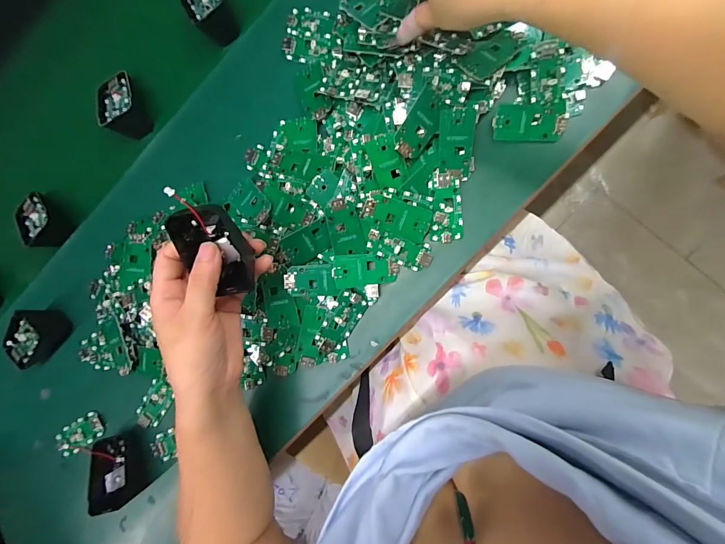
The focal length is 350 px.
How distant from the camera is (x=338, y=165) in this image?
35.5 centimetres

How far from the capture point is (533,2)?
215 millimetres

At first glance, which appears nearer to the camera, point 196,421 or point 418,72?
point 196,421

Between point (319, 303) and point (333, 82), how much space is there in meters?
0.219

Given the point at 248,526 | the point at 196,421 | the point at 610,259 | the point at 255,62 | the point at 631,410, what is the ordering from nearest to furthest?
the point at 631,410
the point at 196,421
the point at 248,526
the point at 255,62
the point at 610,259

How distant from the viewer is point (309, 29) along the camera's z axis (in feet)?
1.231

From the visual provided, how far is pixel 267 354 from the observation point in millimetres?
360

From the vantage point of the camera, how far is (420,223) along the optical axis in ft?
1.094

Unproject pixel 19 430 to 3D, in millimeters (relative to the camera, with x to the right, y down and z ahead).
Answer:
(-409, 189, 420)

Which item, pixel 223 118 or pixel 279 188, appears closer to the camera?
pixel 279 188

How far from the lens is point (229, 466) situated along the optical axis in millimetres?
284

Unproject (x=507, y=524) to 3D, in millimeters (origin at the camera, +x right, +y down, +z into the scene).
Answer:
(79, 137, 191)

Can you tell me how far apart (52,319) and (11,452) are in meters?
0.175

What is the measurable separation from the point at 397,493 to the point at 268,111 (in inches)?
14.63

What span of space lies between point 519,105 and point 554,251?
8.33 inches

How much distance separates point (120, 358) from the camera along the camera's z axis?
0.381 metres

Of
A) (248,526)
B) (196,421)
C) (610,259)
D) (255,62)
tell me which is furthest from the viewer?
(610,259)

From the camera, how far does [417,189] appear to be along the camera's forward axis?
33.4cm

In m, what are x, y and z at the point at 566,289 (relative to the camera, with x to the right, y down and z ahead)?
(0.244, 0.021, 0.422)

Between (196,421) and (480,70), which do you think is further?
(480,70)

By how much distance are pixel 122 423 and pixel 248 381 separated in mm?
163

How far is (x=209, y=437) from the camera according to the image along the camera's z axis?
26.7cm

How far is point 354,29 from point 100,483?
0.530 m
